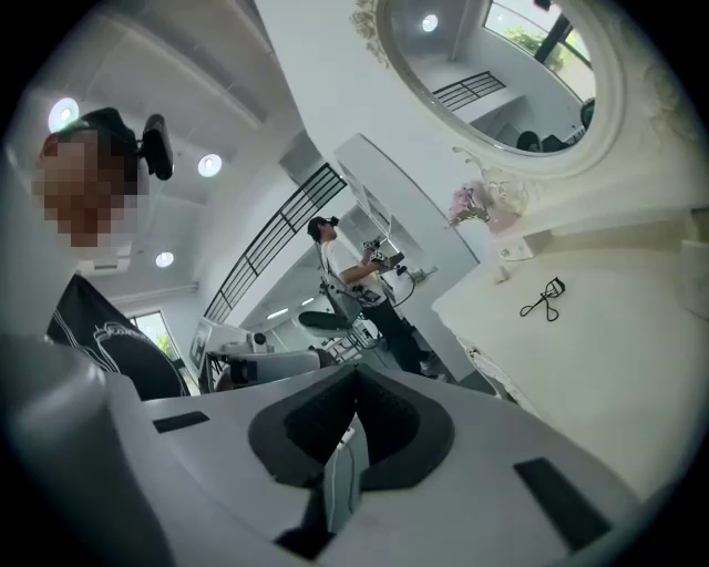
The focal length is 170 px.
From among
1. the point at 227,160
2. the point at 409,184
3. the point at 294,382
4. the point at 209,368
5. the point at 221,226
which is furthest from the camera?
the point at 221,226

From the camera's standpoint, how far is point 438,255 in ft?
3.466

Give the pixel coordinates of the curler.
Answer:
(546,297)

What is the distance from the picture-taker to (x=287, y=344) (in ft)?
14.927

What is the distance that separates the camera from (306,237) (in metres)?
2.913

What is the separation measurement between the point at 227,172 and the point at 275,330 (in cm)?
412.5

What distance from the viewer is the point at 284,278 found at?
10.452 feet

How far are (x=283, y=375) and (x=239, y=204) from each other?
154.87 inches

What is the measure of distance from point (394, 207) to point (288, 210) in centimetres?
252.1

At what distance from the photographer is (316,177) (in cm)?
269.0

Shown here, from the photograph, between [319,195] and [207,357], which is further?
[319,195]

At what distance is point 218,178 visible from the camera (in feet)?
8.405

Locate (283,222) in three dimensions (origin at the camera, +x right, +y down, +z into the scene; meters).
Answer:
(-1.419, -1.154, 2.944)

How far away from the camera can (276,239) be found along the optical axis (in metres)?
3.045

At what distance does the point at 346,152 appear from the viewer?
35.92 inches

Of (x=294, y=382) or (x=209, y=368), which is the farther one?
(x=209, y=368)

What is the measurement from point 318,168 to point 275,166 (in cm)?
85.7

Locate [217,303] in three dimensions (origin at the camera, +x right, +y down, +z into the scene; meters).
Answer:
(-3.581, 0.544, 3.566)
